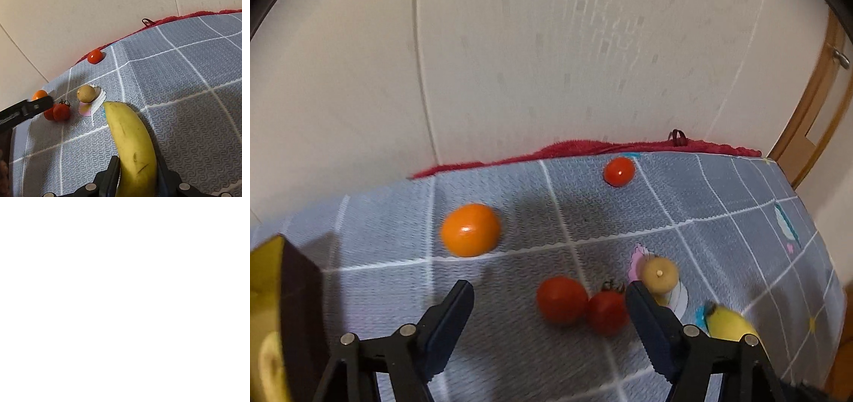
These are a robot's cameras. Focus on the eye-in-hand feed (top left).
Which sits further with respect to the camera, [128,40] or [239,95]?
[128,40]

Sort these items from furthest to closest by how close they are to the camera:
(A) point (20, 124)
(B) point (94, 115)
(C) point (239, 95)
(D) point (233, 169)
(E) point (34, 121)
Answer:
(A) point (20, 124), (E) point (34, 121), (B) point (94, 115), (C) point (239, 95), (D) point (233, 169)

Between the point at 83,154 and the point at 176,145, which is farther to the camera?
the point at 83,154

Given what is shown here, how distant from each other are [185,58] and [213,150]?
143 millimetres

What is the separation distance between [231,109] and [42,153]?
26.9cm

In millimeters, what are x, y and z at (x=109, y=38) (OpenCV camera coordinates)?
(-30, -148, 330)

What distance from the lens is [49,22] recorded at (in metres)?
0.27

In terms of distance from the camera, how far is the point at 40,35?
28.4cm

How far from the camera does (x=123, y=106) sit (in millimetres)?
141

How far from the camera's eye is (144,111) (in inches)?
6.35

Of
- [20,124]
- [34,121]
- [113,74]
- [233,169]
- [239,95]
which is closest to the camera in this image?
[233,169]

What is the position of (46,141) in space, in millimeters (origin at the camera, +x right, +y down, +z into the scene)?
(-126, 65, 204)

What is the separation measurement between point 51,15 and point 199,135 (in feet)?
1.17

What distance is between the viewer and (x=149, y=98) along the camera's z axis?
0.561 ft

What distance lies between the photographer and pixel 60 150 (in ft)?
0.59

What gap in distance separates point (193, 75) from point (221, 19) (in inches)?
8.76

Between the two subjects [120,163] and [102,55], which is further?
[102,55]

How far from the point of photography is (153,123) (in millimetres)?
147

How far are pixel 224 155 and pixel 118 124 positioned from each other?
0.10 meters

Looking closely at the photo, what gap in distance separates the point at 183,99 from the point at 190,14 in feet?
0.90

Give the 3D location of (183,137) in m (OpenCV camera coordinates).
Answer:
(0.060, 0.037, 0.124)

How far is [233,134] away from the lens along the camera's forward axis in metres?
0.10

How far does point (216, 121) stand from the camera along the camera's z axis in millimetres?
119
